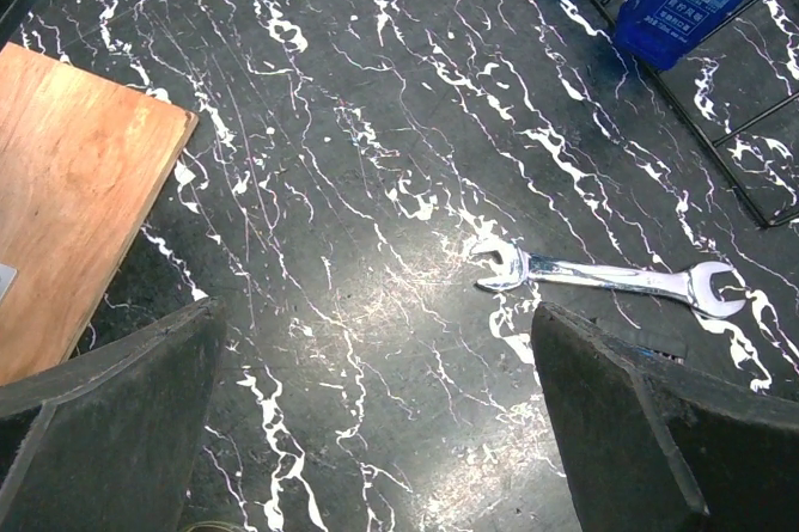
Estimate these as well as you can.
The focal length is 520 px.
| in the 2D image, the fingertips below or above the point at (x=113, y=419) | above |
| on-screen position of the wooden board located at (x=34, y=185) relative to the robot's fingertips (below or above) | above |
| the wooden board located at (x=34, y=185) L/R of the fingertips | left |
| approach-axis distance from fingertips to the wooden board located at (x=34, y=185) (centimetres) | 21.3 |
